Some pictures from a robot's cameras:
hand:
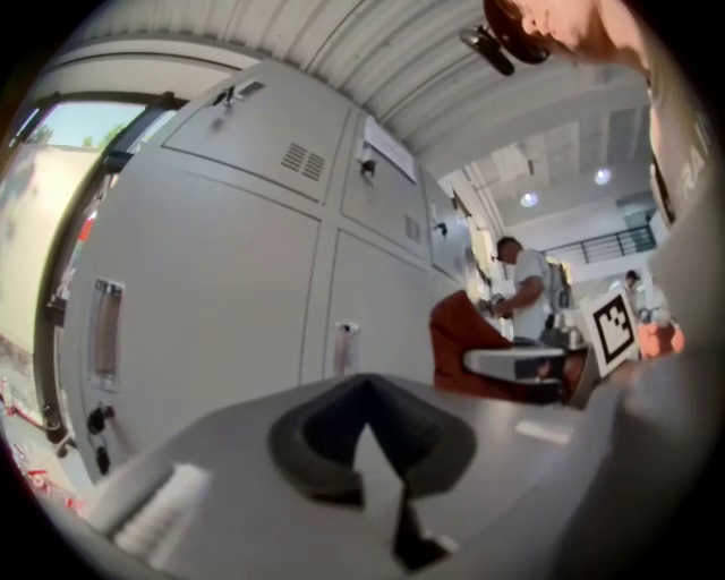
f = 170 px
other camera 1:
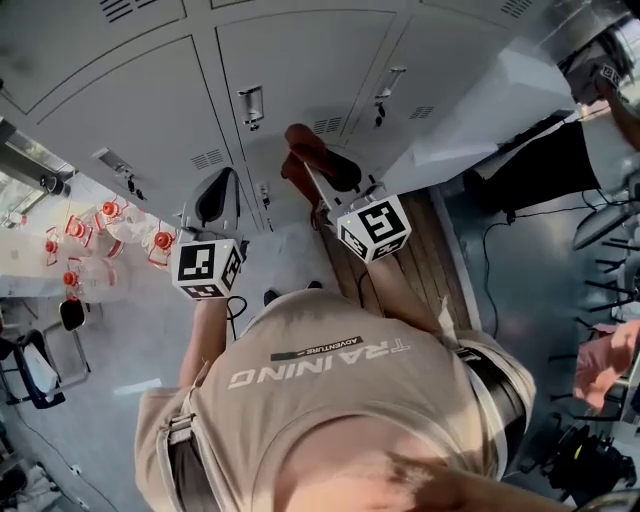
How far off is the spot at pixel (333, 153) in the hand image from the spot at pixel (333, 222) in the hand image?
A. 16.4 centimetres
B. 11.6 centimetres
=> A.
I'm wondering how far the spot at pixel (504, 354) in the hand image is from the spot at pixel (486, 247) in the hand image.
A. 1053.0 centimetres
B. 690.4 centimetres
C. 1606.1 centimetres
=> B.
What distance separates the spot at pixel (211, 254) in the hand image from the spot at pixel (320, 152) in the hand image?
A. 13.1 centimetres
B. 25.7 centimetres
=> B.
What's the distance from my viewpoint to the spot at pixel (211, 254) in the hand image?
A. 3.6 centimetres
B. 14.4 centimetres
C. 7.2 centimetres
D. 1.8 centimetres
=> B.
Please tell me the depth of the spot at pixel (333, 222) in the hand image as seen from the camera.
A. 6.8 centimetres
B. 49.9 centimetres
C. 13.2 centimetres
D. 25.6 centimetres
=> D.
